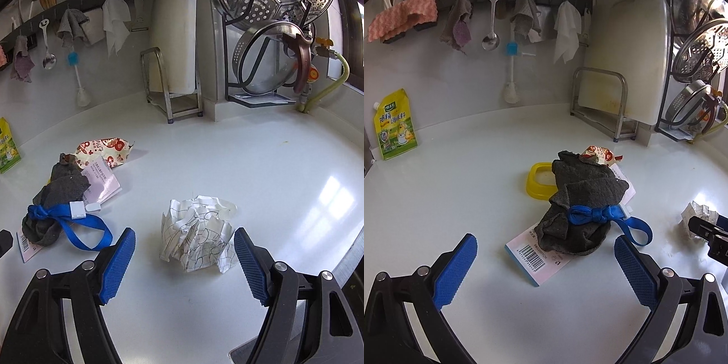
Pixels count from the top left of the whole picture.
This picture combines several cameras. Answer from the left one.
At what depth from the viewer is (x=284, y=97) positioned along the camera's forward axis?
0.314 meters

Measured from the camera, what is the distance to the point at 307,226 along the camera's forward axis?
148 mm

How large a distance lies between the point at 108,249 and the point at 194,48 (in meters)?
0.276

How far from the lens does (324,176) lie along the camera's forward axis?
197 mm

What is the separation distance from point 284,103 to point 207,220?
321mm

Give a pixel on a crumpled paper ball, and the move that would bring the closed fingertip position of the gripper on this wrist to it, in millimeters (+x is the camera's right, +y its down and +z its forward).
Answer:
[197,235], offset (8, -6, -11)

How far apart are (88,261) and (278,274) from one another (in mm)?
93

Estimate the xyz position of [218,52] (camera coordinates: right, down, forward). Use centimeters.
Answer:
(6.6, -24.5, 25.2)

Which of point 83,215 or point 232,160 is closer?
point 83,215

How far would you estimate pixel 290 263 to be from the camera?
0.405 feet

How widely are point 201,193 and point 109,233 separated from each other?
0.113m

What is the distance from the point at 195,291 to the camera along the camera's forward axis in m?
0.121

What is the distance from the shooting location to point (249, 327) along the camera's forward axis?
0.090 m

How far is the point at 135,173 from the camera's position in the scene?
0.242m

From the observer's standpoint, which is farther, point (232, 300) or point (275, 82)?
point (275, 82)

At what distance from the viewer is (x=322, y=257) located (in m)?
0.118

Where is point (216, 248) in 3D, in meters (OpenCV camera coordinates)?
(0.025, 0.049, 0.118)

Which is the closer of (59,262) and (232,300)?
(232,300)
